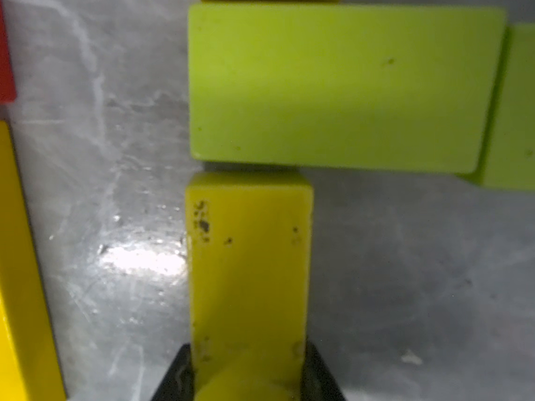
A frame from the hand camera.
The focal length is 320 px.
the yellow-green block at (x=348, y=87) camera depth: 6.2 centimetres
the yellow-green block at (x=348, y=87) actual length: 5.8 centimetres
